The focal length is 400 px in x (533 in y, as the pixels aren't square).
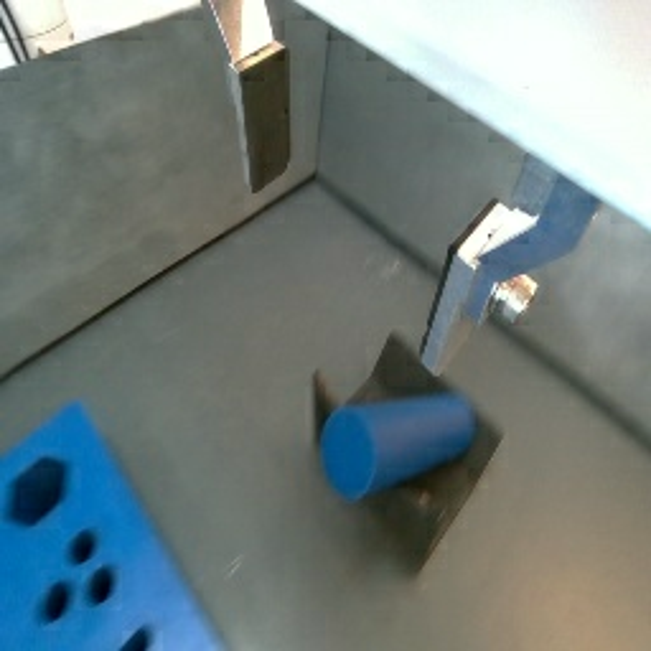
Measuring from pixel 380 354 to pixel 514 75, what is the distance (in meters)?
0.36

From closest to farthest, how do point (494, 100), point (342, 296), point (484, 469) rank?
1. point (494, 100)
2. point (484, 469)
3. point (342, 296)

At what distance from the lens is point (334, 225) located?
53.7 cm

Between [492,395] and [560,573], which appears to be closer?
[560,573]

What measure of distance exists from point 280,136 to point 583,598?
328mm

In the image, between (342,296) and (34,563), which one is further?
(342,296)

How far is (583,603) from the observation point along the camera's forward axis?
293 millimetres

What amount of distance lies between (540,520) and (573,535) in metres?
0.03

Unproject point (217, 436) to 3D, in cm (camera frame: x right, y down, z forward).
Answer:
(-9.3, 7.5, 36.8)

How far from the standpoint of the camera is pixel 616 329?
380 millimetres

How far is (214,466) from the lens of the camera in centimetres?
35.2

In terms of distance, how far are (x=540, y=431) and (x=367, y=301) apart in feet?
0.66

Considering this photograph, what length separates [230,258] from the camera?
501 millimetres

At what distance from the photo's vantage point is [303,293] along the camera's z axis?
1.534ft

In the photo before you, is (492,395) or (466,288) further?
(492,395)

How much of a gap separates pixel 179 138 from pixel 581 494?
509 mm

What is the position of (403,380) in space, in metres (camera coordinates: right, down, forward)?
(0.080, 0.037, 0.376)

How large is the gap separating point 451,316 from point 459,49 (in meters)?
0.06

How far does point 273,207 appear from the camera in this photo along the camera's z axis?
55.8 cm

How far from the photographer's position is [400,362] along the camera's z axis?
37.9 centimetres

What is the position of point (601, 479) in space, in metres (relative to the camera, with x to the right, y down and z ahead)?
(0.248, 0.099, 0.345)

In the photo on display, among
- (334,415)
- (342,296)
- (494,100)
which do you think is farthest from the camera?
(342,296)

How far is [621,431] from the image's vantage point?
370mm
